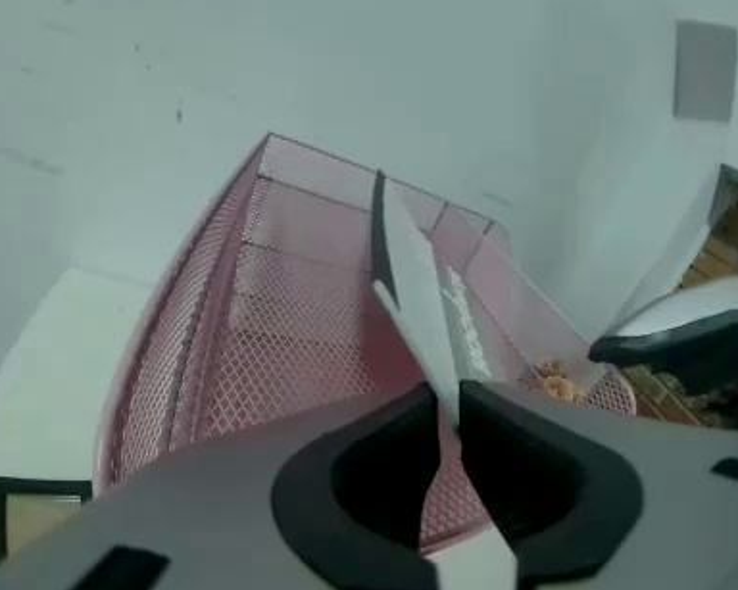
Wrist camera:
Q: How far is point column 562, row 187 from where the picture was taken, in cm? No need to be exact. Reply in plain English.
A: Point column 562, row 187 has a depth from the camera of 43 cm.
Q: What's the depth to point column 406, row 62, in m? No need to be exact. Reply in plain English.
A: The z-distance from the camera to point column 406, row 62 is 0.28 m.
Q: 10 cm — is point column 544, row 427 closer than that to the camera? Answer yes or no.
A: Yes.
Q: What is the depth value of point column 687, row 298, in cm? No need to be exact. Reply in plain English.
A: From the viewpoint of this photo, point column 687, row 298 is 8 cm away.
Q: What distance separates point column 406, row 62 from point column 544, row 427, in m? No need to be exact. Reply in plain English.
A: The direct distance between point column 406, row 62 and point column 544, row 427 works out to 0.38 m.
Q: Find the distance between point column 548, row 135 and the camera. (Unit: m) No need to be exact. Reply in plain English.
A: The z-distance from the camera to point column 548, row 135 is 0.37 m.
